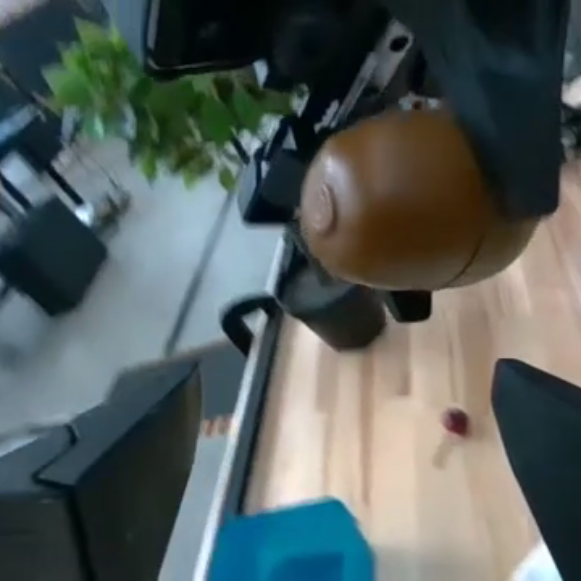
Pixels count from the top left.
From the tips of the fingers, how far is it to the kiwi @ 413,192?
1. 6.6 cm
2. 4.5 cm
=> 2. 4.5 cm
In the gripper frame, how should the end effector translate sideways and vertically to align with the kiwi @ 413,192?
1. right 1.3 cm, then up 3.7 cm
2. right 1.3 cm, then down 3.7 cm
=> 1. right 1.3 cm, then up 3.7 cm
